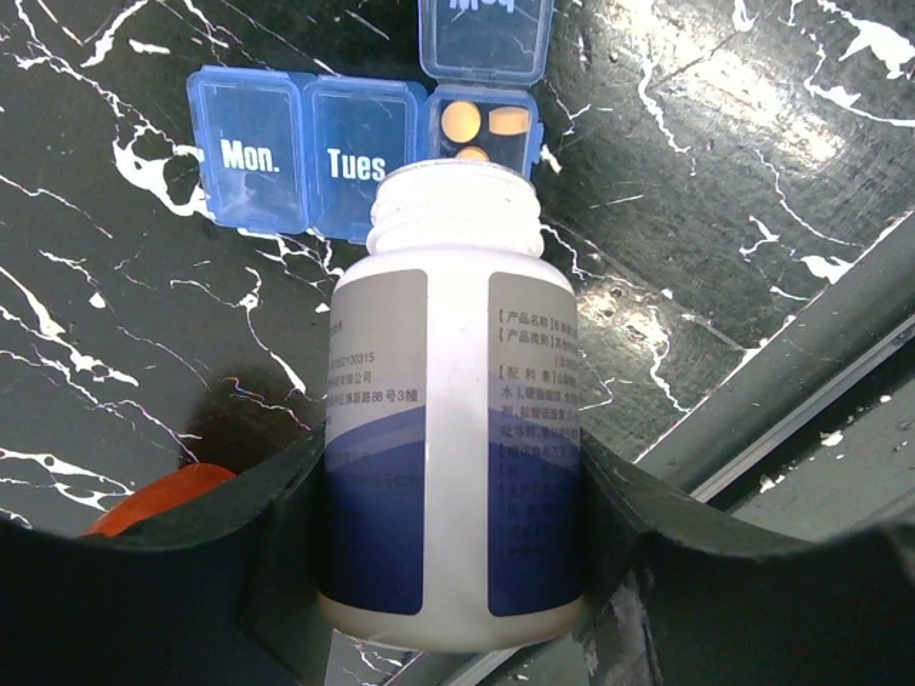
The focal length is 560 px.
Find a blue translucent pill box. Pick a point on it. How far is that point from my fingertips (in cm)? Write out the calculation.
Where the fingertips would meet: pixel (452, 420), depth ~ 14.9 cm
Blue translucent pill box: pixel (300, 146), depth ~ 13.7 cm
Ahead = object depth - fingertip depth = 13.7 - 14.9 = -1.2 cm
Right of the fingertips ~ -3.7 cm
Down from the fingertips ~ -6.9 cm
Straight-line distance = sqrt(ahead**2 + right**2 + down**2) = sqrt((-1.2)**2 + (-3.7)**2 + (-6.9)**2) = 7.9 cm
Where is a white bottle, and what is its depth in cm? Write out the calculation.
Position in the image: (452, 556)
Edge pixels: (451, 160), (451, 650)
Span in pixels = 650 - 160 = 490 px
Physical span ~ 8.3 cm
Depth = focal length * physical span / span in pixels = 560 * 8.3 / 490 = 9.5 cm
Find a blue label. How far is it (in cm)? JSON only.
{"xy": [373, 463], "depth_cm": 9.2}
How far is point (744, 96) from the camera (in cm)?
14.0
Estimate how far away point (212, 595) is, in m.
0.031
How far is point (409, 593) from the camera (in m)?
0.087
